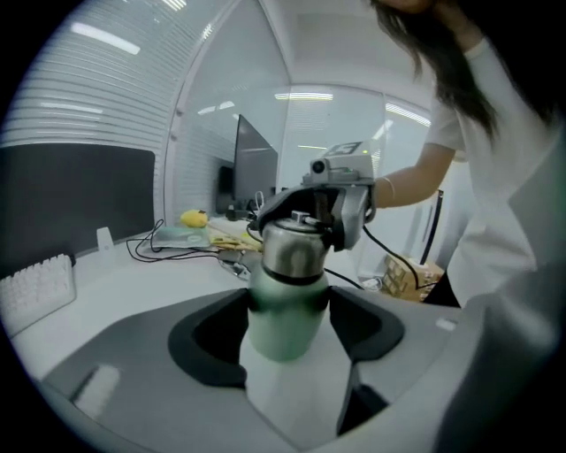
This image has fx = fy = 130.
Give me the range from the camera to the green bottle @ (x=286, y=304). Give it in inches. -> ~4 in
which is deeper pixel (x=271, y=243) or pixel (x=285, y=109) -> pixel (x=285, y=109)
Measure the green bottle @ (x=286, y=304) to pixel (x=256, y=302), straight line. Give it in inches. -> ~1 in
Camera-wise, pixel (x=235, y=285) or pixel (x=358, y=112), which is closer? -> pixel (x=235, y=285)
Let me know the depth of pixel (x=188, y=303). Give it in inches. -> ~3 in
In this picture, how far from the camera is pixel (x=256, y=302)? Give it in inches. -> ~4 in
